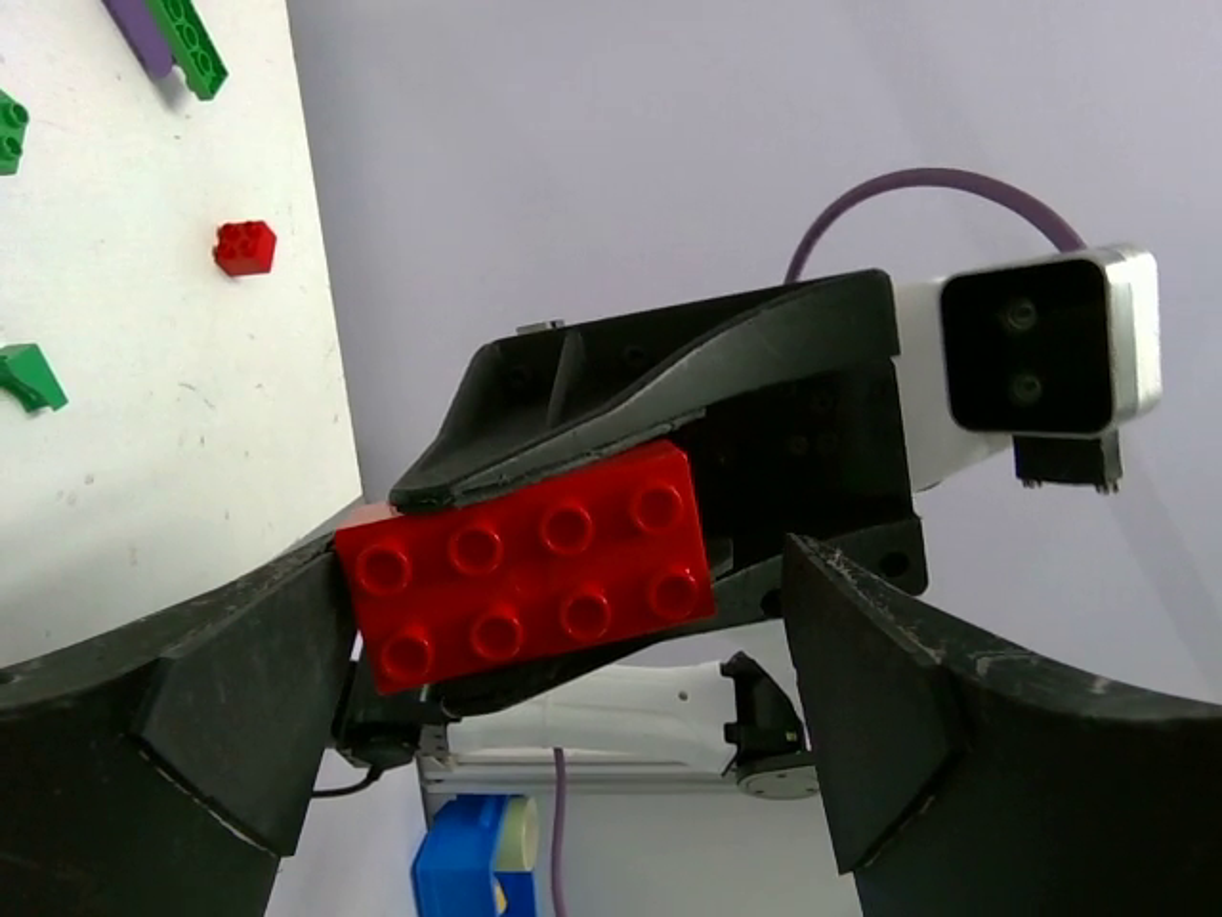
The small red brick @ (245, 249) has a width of 4cm.
